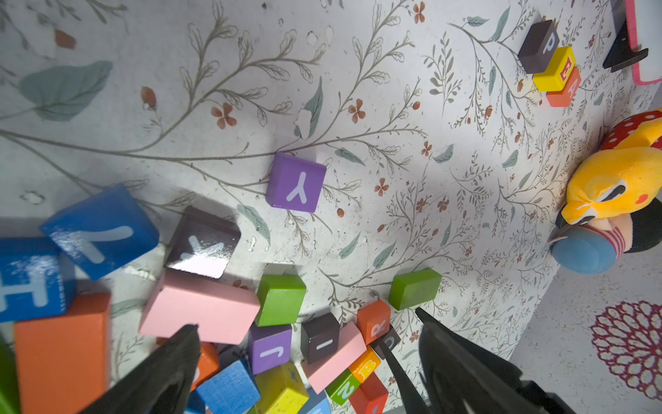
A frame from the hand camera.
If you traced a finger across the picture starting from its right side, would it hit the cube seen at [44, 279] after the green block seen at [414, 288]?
Yes
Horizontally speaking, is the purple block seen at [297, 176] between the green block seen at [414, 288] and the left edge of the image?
Yes
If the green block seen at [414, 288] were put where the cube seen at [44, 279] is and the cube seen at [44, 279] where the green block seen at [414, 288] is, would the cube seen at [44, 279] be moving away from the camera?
Yes
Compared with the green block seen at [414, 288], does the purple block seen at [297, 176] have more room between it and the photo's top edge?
No
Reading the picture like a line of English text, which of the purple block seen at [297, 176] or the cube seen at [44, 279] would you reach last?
The purple block
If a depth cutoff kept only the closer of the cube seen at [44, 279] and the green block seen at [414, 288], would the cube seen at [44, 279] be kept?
Yes
